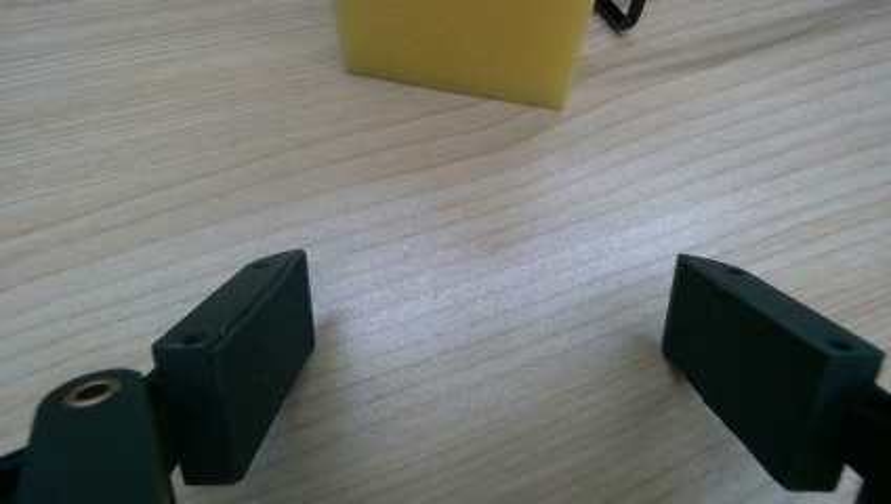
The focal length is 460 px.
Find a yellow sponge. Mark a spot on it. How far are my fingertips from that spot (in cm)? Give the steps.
Where the fingertips would meet: at (484, 282), depth ≈ 11.4 cm
Yellow sponge: at (484, 47), depth ≈ 12.3 cm
Ahead = object depth - fingertip depth = 12.3 - 11.4 = 0.9 cm
Right of the fingertips ≈ 0.1 cm
Down from the fingertips ≈ -6.3 cm
Distance = sqrt(ahead^2 + right^2 + down^2) = sqrt(0.9^2 + 0.1^2 + (-6.3)^2) = 6.4 cm
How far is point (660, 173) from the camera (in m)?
0.13
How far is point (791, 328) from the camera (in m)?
0.06
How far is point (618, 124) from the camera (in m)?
0.14
